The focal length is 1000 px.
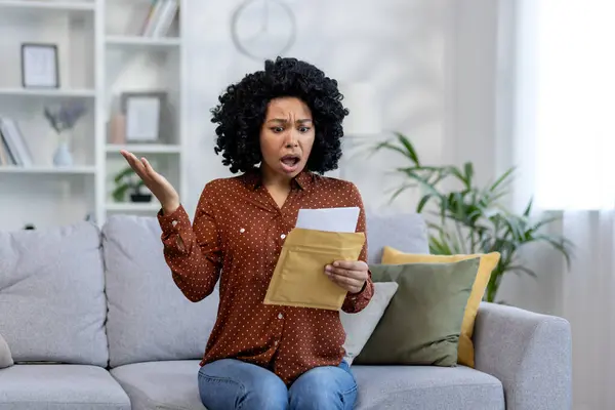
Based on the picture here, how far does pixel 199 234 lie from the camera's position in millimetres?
2223

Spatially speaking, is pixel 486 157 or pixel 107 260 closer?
pixel 107 260

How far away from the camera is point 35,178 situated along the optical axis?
4746 mm

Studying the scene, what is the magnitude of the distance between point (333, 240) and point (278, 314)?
278mm

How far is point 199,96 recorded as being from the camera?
4.96m

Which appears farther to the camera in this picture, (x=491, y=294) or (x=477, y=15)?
(x=477, y=15)

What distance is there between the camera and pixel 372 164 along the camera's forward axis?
5.17m

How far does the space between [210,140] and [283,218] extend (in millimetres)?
2759

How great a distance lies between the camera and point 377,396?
7.84 feet

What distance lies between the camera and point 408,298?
8.94 feet

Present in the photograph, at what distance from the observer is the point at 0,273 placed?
275 centimetres

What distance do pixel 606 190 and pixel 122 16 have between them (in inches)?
97.5

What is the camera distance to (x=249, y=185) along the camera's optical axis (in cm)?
231

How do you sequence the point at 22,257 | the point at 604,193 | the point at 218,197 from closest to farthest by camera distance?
the point at 218,197
the point at 22,257
the point at 604,193

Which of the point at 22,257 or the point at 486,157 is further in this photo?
the point at 486,157

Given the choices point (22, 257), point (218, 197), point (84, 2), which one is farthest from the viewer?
point (84, 2)

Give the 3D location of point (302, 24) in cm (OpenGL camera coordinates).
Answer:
(-2, 92, -509)

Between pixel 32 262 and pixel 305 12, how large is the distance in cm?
271

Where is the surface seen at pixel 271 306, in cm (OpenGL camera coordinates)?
(-8, -23, -221)

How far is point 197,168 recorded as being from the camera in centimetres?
495

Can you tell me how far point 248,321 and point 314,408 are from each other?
0.87 ft

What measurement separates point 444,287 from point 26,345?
114cm

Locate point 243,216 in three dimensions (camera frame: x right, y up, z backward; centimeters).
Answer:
(-14, -3, -225)
